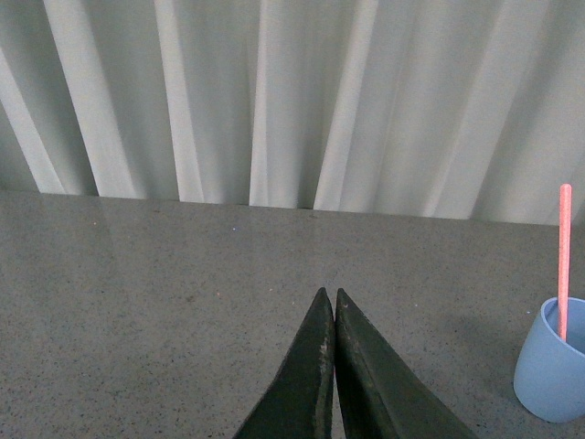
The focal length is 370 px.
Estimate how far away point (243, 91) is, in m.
0.57
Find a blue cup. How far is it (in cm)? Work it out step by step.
Pixel: (549, 377)
Edges: (549, 299), (549, 421)
Apparent size = 421 - 299 = 122 px
True size ~ 11.5 cm
Depth = focal length * true size / apparent size = 370 * 11.5 / 122 = 34.9 cm
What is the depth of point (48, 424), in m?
0.33
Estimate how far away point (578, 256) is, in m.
0.57
